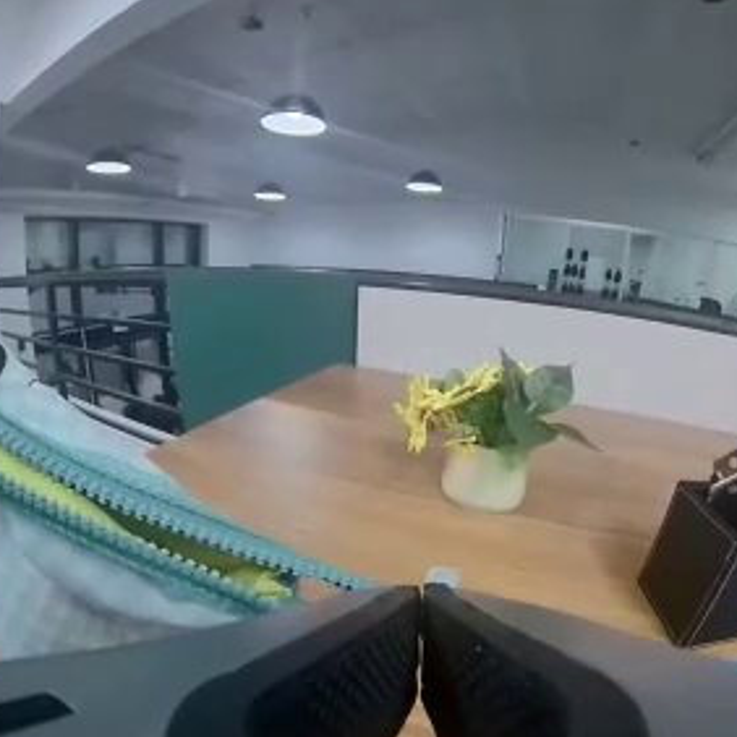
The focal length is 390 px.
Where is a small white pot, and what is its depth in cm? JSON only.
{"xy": [482, 479], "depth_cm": 43.2}
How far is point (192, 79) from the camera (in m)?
2.93
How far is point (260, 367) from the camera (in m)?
1.10
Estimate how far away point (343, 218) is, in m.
5.27
